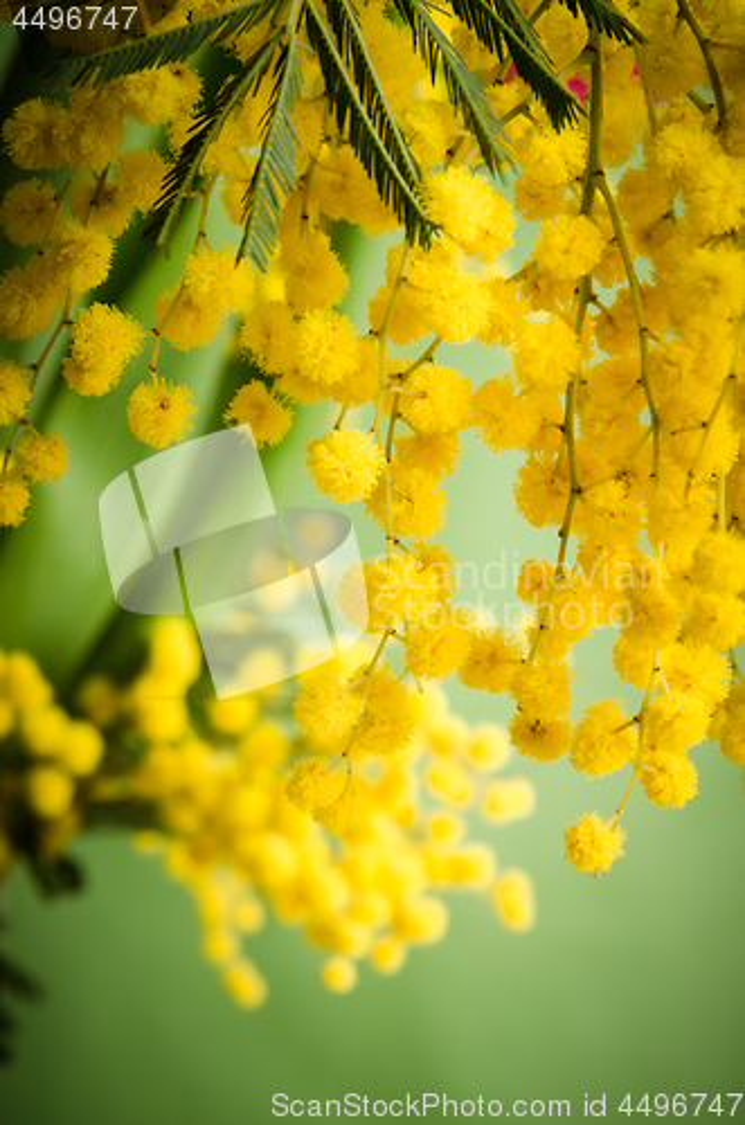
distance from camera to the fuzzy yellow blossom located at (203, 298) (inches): 6.5
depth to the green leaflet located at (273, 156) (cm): 14.7
